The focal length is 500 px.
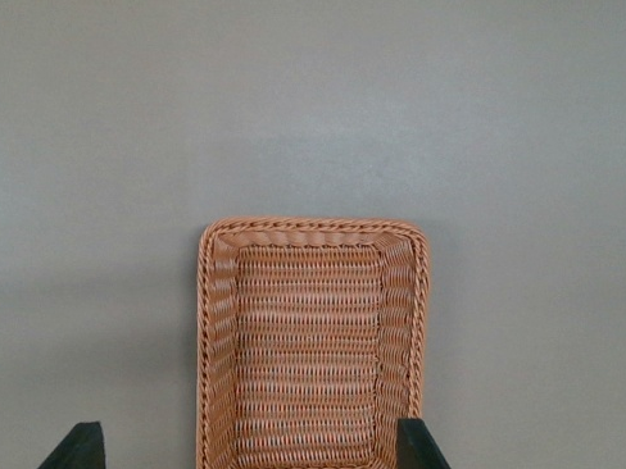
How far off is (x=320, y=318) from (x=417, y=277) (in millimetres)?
125

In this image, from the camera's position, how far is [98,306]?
1.843 feet

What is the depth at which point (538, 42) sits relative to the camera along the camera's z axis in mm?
579

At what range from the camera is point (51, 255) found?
55.4 centimetres

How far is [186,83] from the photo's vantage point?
21.76 inches

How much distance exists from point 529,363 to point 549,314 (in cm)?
6.3

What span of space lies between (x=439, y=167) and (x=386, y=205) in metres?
0.07

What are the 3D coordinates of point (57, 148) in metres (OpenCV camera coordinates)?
(-0.290, -0.098, 0.546)

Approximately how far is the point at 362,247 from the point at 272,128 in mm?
169

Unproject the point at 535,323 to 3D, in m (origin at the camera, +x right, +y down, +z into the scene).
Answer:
(0.264, 0.107, 0.602)

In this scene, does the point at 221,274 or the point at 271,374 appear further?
the point at 271,374

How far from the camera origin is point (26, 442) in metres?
0.57

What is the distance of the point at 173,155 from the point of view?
1.828 ft

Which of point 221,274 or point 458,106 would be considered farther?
point 458,106

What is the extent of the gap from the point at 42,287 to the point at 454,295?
482mm

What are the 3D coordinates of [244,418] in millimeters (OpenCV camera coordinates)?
(-82, 218, 578)

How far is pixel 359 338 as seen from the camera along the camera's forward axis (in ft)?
1.91

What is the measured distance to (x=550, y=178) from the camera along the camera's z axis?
59.1cm

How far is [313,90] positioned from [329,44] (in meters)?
0.05

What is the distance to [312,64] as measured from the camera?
1.844 feet
